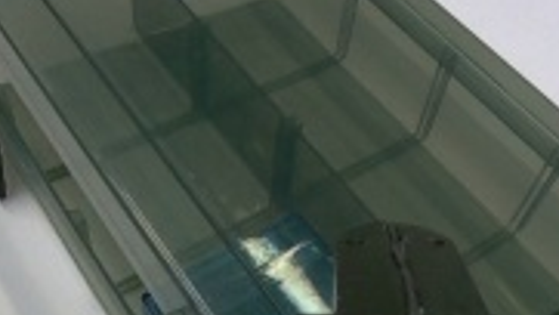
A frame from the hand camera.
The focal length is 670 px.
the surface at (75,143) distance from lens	13.3 cm.
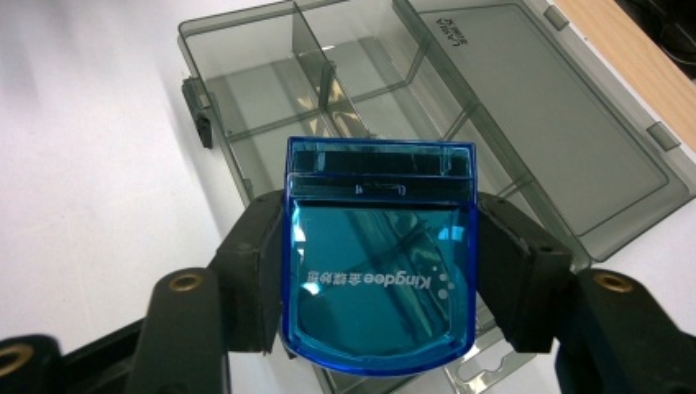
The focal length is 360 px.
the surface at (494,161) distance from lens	20.4 cm.
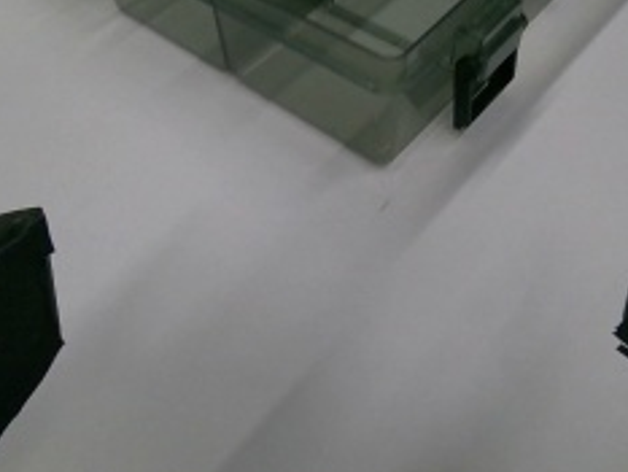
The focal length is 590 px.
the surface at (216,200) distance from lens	16.8 cm.
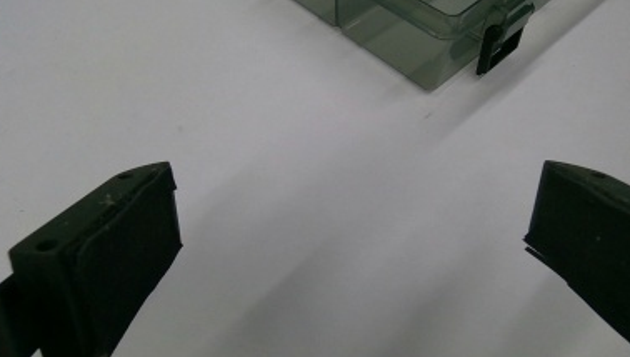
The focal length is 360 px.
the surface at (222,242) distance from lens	13.6 cm.
